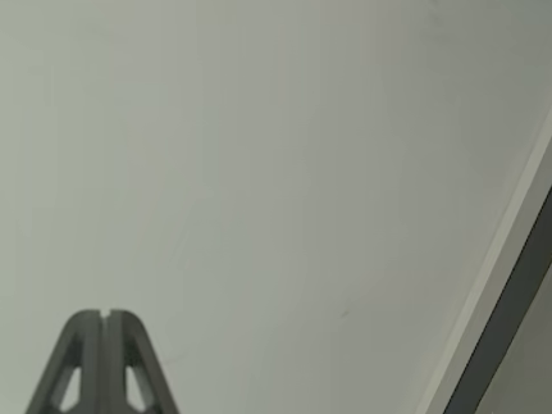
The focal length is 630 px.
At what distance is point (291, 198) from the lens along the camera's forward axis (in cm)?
59.5

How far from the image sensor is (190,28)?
0.514 m

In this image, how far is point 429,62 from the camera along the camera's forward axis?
1.911 feet

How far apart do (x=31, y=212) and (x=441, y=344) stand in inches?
17.71

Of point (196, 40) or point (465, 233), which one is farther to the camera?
point (465, 233)

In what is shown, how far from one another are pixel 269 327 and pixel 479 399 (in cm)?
26.4

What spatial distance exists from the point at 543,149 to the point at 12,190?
47.5cm

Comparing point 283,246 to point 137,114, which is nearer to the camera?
point 137,114

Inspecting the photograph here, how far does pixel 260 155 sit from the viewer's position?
1.874 feet

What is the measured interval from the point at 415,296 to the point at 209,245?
0.223 m

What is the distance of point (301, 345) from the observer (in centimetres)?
66.4

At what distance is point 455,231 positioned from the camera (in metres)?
0.656

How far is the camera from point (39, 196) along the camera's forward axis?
20.81 inches

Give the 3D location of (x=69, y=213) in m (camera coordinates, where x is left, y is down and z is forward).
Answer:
(0.183, 0.003, 0.542)

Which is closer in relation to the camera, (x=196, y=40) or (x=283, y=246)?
(x=196, y=40)

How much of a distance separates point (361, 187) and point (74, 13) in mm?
295

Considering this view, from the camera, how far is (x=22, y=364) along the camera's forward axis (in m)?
0.587

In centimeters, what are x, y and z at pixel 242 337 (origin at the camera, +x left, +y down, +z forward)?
(3.4, 13.3, 64.2)

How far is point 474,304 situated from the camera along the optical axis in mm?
691

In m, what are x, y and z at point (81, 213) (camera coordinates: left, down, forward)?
(0.173, 0.003, 0.545)

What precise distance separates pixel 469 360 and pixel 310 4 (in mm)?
408
